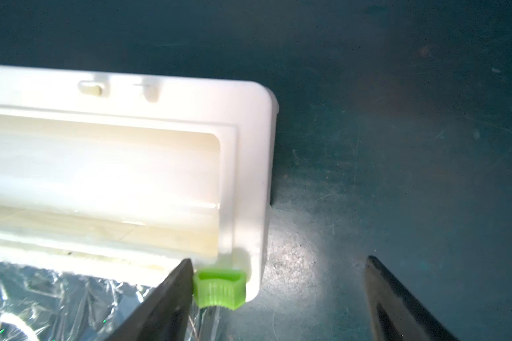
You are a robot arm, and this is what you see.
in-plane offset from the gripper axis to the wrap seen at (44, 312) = left 20.6 cm, down 11.8 cm
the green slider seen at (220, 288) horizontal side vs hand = left
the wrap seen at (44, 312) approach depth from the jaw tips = 5.4 cm
